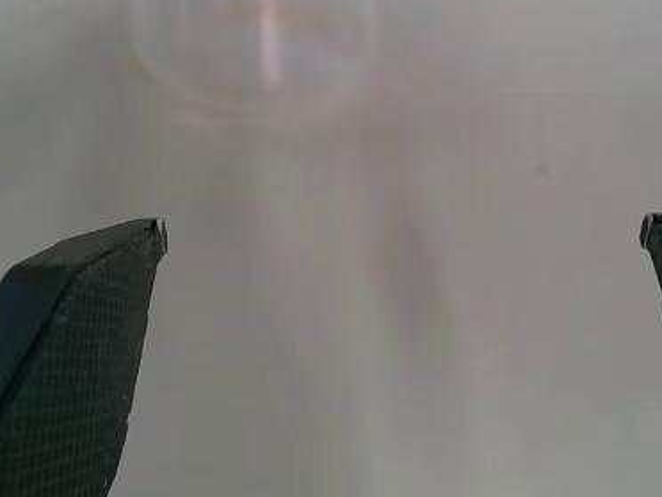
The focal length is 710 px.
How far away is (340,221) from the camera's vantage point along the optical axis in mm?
215

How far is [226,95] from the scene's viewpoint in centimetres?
25.1

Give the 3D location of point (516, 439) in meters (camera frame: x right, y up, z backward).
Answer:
(0.044, -0.045, -0.169)

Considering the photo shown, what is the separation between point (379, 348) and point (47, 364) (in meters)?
0.126

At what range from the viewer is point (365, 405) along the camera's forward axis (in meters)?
0.176

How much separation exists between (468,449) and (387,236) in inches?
2.70

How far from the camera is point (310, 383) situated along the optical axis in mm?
179

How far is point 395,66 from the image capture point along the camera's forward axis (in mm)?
265

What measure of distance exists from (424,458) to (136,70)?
0.173m

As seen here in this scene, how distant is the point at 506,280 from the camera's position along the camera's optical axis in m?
0.201

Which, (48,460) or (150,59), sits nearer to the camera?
(48,460)

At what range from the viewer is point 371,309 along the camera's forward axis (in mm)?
195

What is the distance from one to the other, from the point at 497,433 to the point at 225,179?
11.3cm

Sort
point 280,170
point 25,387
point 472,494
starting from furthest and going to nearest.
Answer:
1. point 280,170
2. point 472,494
3. point 25,387

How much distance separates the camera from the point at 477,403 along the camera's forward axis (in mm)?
176

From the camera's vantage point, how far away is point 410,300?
0.197 meters

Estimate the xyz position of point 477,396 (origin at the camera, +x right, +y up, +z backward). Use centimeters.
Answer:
(3.7, -3.7, -17.8)

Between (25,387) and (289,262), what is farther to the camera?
(289,262)

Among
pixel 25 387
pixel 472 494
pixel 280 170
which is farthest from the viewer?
pixel 280 170

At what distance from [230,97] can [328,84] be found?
36mm

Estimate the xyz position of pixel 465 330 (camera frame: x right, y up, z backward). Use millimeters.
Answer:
(36, -22, -191)
